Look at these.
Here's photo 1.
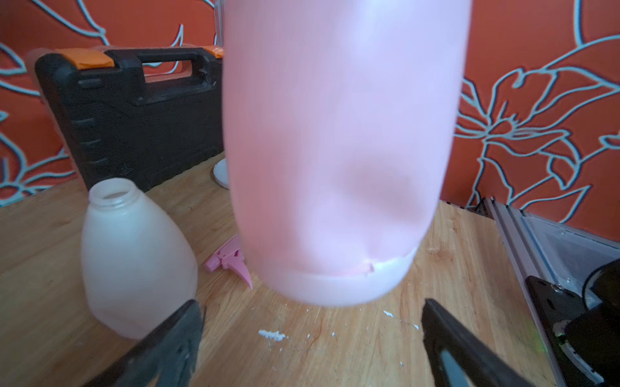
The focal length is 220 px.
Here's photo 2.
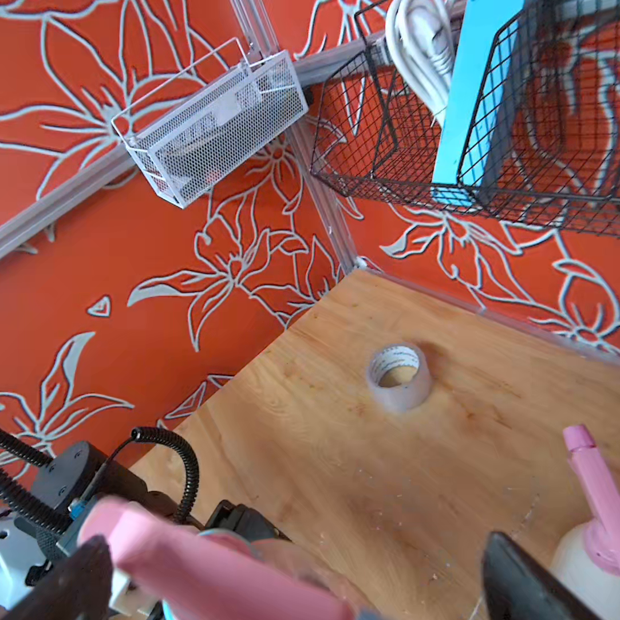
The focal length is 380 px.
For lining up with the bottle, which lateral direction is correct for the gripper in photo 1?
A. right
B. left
B. left
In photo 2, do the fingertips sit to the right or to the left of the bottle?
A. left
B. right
A. left
